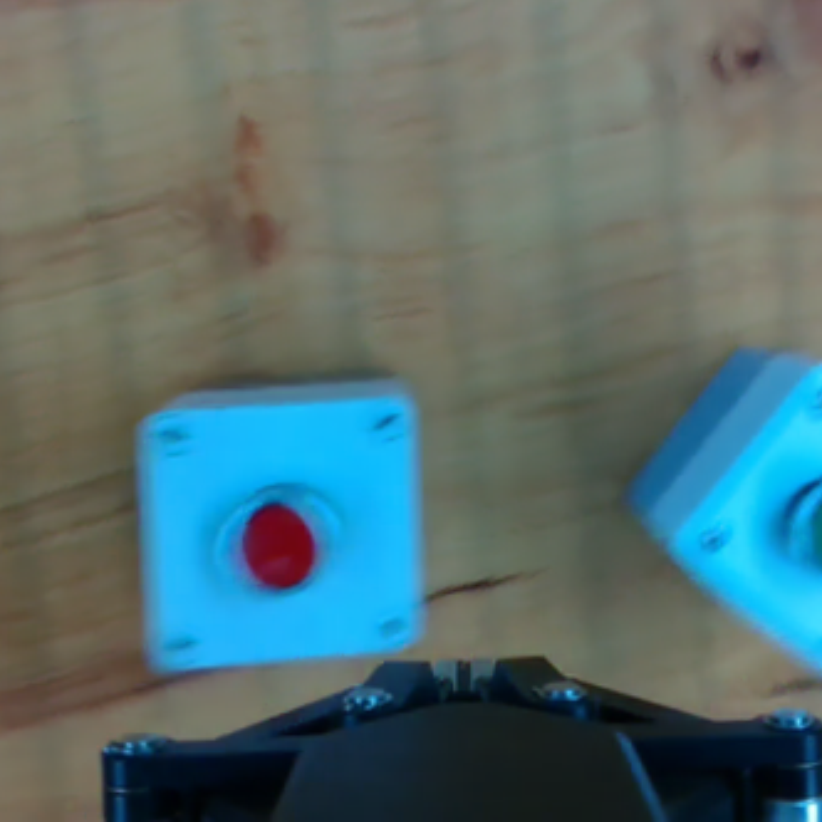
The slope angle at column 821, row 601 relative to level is 2 degrees.
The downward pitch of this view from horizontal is 82 degrees.
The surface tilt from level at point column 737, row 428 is 89 degrees.
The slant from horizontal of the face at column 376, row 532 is 2 degrees.
